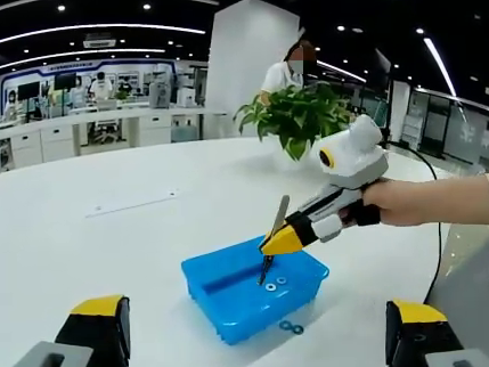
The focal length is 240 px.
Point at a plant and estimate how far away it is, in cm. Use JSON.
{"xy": [301, 116], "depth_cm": 70.6}
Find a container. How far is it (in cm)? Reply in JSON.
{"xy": [241, 308], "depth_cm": 29.1}
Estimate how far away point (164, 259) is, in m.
0.365
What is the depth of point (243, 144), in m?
1.224
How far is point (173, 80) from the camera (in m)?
5.079
